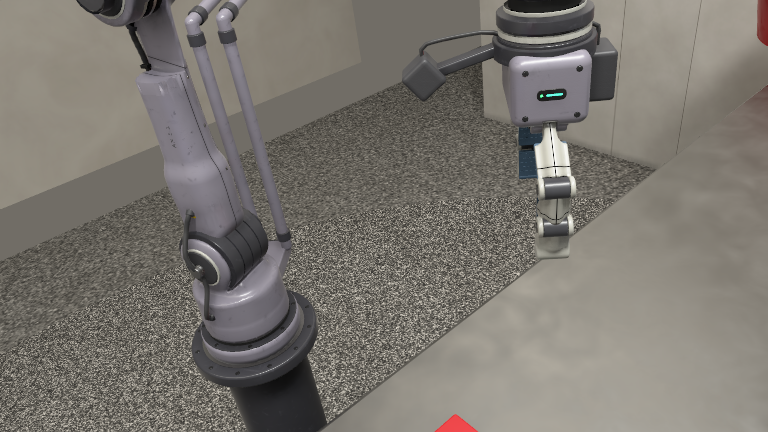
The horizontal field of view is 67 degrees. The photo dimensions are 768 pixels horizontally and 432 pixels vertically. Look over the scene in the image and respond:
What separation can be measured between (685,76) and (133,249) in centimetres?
249.0

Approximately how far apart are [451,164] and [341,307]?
43.25 inches

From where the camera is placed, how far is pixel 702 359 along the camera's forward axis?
682 mm

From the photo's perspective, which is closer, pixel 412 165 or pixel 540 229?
pixel 540 229

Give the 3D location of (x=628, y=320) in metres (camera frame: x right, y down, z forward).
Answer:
(0.315, 0.135, 0.748)

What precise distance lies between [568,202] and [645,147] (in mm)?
2483

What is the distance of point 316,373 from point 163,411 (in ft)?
1.626

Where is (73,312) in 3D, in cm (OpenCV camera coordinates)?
(-124.7, 38.8, 233.0)

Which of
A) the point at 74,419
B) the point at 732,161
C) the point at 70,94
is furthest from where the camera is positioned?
the point at 70,94

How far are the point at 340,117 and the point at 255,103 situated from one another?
0.722 m

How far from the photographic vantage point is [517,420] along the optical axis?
647mm

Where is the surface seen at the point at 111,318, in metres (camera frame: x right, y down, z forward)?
(-1.065, 0.400, 2.267)

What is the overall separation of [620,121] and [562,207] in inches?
98.45

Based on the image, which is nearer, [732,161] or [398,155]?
[732,161]

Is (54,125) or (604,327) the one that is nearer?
(604,327)

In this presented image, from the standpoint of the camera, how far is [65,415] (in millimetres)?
1887

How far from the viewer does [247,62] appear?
381.1 centimetres

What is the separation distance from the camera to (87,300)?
7.821 ft

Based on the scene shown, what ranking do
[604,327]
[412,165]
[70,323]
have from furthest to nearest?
[412,165] → [70,323] → [604,327]

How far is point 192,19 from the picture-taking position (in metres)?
0.768

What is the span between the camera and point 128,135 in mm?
3479

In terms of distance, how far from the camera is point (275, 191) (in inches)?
35.90

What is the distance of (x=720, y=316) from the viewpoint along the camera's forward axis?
0.733m
